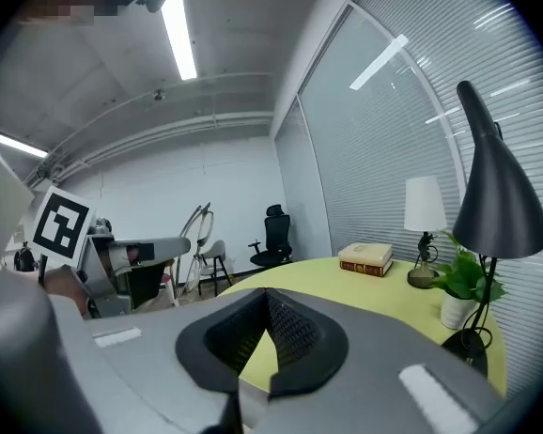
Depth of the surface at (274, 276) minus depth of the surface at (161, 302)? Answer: -3.0ft
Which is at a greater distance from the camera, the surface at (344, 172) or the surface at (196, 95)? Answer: the surface at (196, 95)
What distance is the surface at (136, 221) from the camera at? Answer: 6.7ft
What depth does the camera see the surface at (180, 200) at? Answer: 7.3ft
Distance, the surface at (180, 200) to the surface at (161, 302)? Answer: 5.7ft
